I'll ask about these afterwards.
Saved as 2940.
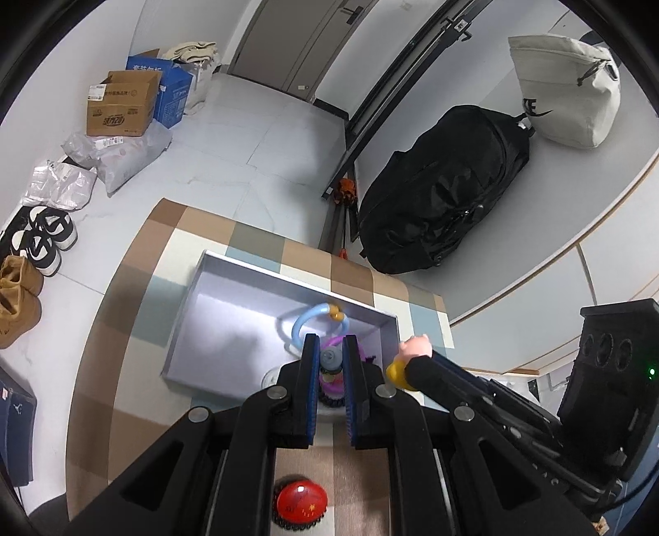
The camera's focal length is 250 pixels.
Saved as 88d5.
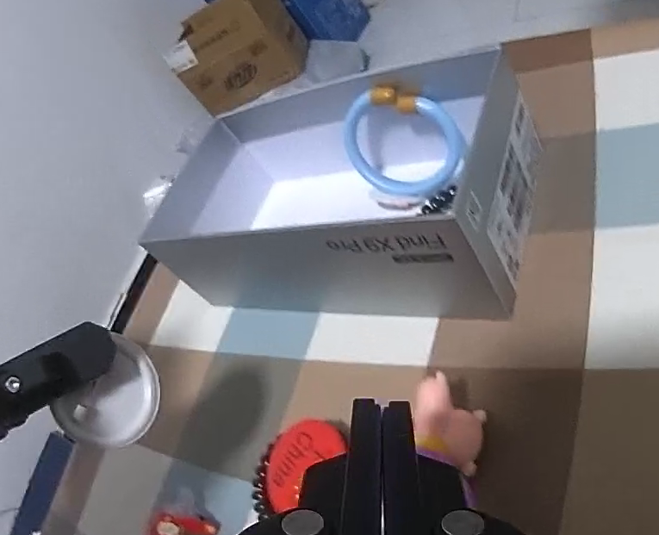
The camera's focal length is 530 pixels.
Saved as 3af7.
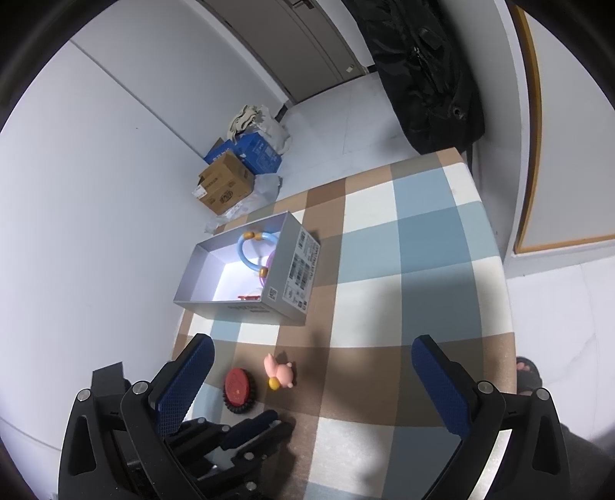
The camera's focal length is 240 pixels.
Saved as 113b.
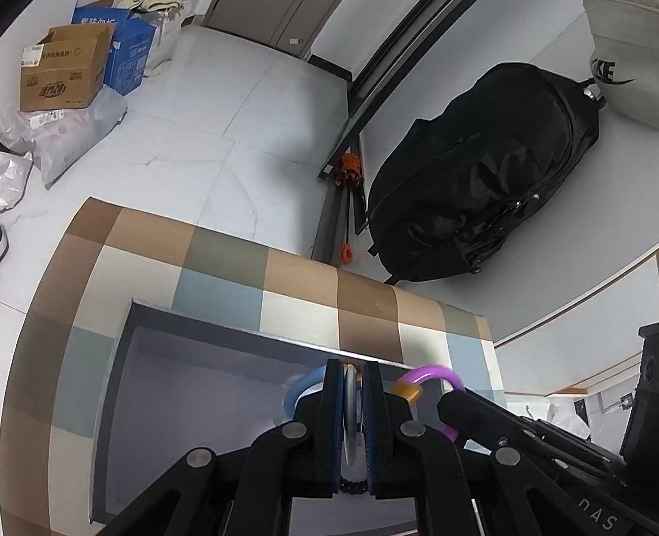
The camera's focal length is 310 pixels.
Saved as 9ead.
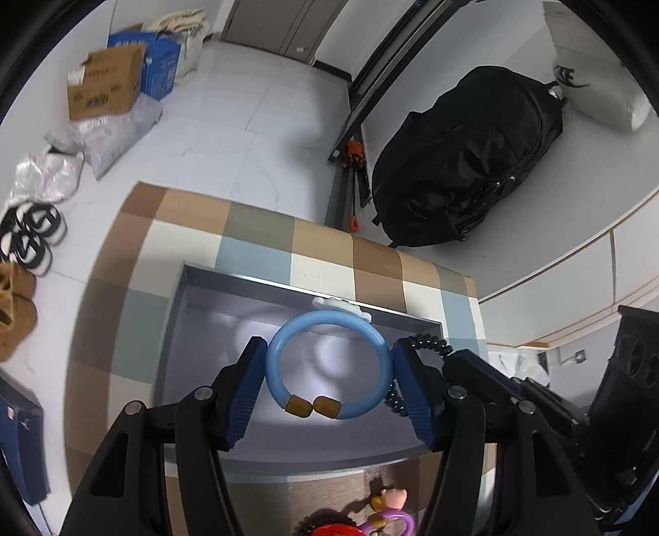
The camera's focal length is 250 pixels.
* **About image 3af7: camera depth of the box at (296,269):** 226 millimetres.
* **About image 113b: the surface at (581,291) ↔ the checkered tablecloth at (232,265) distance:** 428 millimetres.
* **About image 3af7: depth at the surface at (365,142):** 1074 millimetres.
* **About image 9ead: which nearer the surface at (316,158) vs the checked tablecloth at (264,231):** The checked tablecloth at (264,231).
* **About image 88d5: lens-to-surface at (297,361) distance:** 247 millimetres.
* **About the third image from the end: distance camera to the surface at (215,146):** 1297 millimetres.
